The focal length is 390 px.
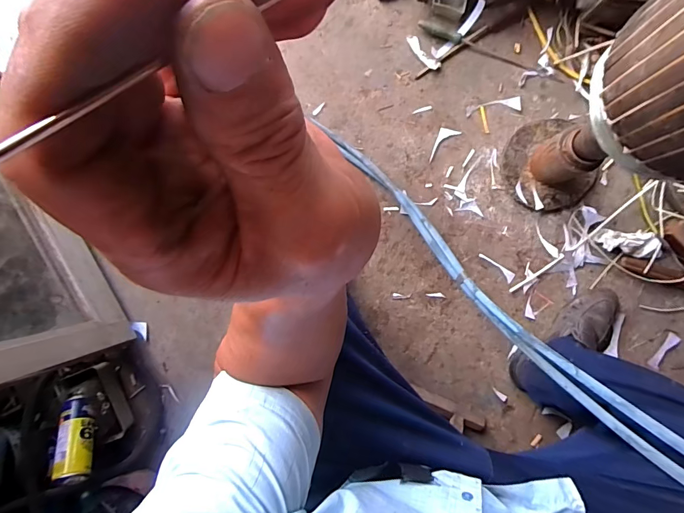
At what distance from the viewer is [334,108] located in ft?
2.952

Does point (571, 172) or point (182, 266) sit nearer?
point (182, 266)

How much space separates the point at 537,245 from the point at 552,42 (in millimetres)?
450

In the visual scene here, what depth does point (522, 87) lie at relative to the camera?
2.890ft

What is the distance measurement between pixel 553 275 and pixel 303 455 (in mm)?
772

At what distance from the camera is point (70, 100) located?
0.067 metres

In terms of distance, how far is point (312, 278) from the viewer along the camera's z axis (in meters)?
0.120

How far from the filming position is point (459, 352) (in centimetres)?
88.8

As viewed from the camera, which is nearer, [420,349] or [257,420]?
[257,420]

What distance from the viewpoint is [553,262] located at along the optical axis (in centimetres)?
86.9

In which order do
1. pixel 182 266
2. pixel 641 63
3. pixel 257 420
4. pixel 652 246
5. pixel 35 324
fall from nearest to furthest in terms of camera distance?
pixel 182 266 < pixel 257 420 < pixel 641 63 < pixel 35 324 < pixel 652 246

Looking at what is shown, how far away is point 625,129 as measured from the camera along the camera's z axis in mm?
460

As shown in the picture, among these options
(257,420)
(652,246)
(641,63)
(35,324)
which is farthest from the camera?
(652,246)

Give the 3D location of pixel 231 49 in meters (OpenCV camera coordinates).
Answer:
(-0.020, -0.038, 0.072)

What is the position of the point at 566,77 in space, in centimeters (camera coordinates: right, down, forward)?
(49.8, -39.8, 87.2)

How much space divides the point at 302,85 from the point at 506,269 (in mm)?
622

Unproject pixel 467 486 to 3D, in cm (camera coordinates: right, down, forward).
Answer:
(12.7, 23.4, 39.8)

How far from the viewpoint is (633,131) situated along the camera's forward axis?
453 millimetres

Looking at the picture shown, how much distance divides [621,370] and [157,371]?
949mm

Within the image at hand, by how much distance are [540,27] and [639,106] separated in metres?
0.576

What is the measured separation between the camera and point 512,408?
87.3 centimetres

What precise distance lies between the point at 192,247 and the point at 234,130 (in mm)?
33
